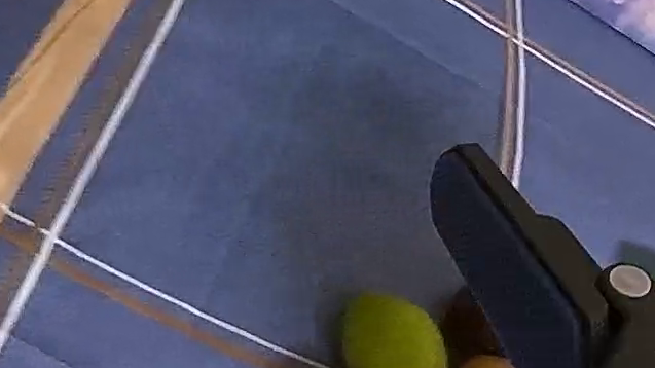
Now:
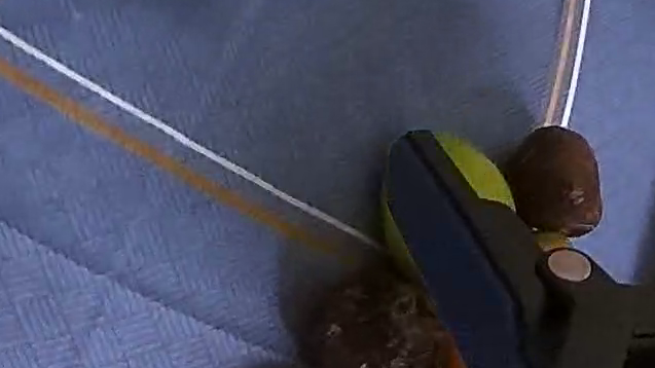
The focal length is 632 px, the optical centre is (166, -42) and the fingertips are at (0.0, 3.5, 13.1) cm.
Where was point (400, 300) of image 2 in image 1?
out of view
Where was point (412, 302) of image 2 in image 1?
out of view
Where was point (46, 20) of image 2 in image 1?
[96, 237]
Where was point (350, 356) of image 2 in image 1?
out of view
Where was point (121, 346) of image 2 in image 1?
out of view
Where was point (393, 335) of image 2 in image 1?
out of view
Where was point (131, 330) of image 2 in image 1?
out of view
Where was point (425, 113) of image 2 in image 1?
[375, 280]
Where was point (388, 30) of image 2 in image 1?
[346, 222]
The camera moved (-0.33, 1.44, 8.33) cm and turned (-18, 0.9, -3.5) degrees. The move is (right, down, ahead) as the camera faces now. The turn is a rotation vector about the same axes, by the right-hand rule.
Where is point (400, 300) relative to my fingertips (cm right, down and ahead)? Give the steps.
Same point in image 1: out of view, so can't triangulate
Depth by eye ~ 13.4 cm
Right of the camera ~ 5.9 cm
Down from the camera ~ 8.6 cm
Offset = (right, down, depth) - fingertips = (5.9, 8.6, 13.4) - (0.0, 3.5, 13.1) = (5.9, 5.1, 0.3) cm
Between the fingers? no
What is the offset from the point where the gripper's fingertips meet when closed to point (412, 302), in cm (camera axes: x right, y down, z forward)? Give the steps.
Same point in image 1: out of view, so can't triangulate
Depth by eye ~ 13.4 cm
Right of the camera ~ 6.2 cm
Down from the camera ~ 8.7 cm
Offset = (right, down, depth) - fingertips = (6.2, 8.7, 13.4) - (0.0, 3.5, 13.1) = (6.2, 5.2, 0.3) cm
Between the fingers? no
